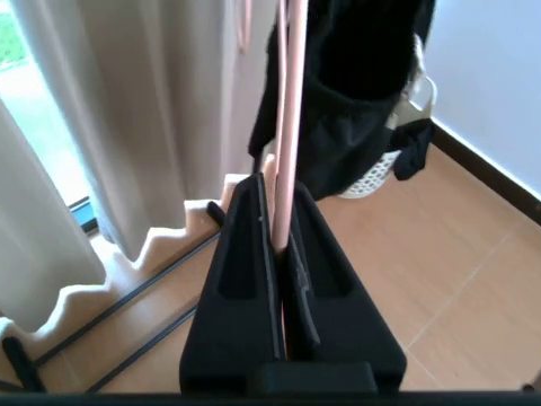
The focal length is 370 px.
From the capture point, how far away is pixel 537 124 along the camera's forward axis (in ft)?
4.628

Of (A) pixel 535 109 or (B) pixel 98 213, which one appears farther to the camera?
(A) pixel 535 109

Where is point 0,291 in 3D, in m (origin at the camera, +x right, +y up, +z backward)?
(-0.668, -0.219, -0.853)

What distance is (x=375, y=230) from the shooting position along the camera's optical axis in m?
1.464

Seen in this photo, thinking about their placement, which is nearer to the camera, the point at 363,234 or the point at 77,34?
the point at 77,34

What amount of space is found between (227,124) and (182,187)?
250 mm

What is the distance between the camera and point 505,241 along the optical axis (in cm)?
151.8

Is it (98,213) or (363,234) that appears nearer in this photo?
(98,213)

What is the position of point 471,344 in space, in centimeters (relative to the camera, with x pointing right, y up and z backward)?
(66.6, -47.2, -127.0)

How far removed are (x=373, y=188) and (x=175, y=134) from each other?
2.774 ft

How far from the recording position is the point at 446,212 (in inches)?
61.52

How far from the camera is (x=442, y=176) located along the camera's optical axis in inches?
65.54

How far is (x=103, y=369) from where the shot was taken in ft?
3.374

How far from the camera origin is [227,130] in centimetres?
106.5

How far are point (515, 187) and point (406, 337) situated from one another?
820 millimetres

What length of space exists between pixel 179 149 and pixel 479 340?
116.2 cm

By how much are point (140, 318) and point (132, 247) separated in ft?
0.739

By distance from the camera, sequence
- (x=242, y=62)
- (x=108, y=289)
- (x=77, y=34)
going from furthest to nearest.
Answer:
1. (x=108, y=289)
2. (x=242, y=62)
3. (x=77, y=34)

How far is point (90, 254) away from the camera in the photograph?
99.3 centimetres

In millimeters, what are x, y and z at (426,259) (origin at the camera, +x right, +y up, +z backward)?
(580, -214, -1424)

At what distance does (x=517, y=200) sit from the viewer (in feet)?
5.240

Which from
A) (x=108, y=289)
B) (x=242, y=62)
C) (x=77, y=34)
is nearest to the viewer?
(x=77, y=34)

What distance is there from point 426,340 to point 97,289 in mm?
1095
